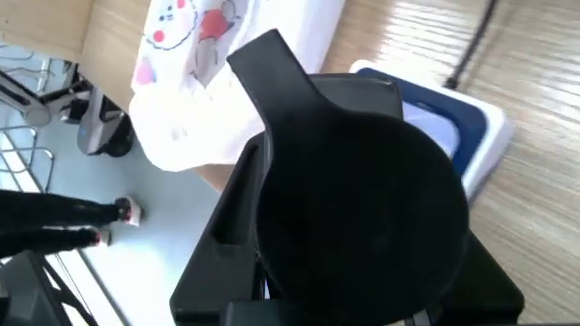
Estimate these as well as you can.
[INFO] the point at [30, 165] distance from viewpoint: 2746 mm
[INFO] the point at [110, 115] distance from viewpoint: 1696 mm
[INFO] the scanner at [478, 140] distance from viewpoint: 162 mm
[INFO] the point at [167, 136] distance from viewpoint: 325 mm
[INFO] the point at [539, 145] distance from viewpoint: 200 mm
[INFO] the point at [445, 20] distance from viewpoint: 238 mm
